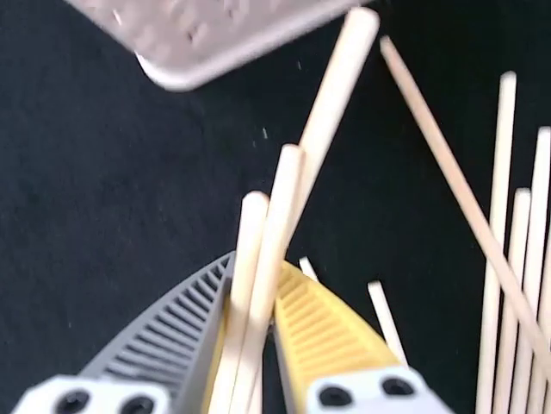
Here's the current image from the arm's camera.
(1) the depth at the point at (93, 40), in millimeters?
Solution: ~176 mm
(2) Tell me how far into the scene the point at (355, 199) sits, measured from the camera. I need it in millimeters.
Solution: ~168 mm
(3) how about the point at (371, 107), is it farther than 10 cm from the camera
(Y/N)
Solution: Y
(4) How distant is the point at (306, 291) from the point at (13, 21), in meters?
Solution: ~0.180 m
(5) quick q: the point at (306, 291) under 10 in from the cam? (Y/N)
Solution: Y
